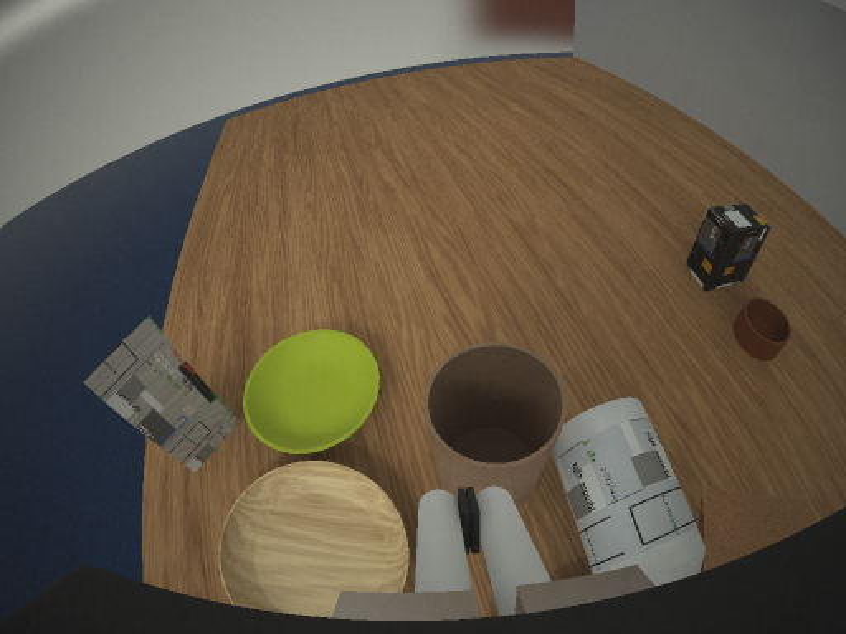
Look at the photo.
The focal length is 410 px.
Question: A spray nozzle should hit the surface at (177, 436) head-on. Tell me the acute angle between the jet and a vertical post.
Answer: 90 degrees

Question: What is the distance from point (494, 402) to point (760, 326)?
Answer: 29 cm

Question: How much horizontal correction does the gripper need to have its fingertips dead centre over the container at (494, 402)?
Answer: 6 cm

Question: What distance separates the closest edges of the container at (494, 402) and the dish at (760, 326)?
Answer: 22 cm

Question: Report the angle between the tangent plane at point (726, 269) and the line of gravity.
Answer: 0 degrees

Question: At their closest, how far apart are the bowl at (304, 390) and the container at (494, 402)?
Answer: 5 cm

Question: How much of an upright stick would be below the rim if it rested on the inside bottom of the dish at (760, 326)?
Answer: 2 cm

